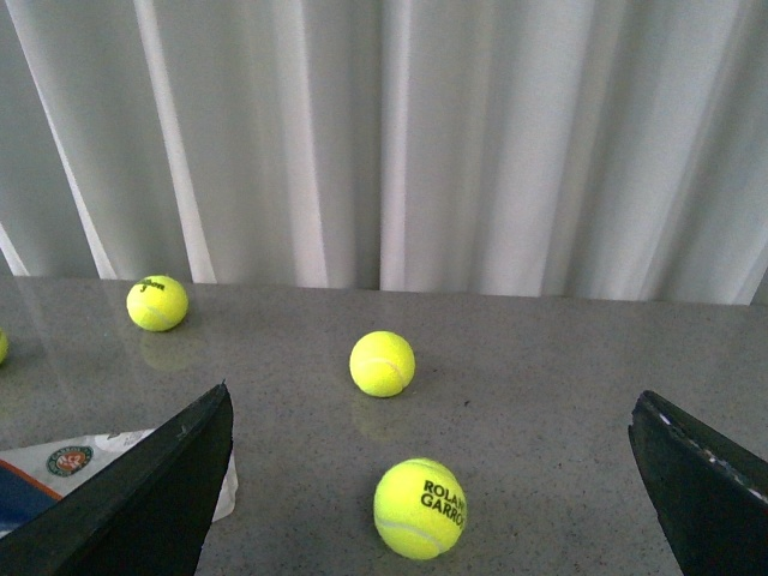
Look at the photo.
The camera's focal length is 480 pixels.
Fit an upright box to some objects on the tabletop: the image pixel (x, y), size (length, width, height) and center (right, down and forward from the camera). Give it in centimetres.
- yellow tennis ball: [421, 509], [5.8, 5.5, 6.4], [2.5, 16.9, 33.9] cm

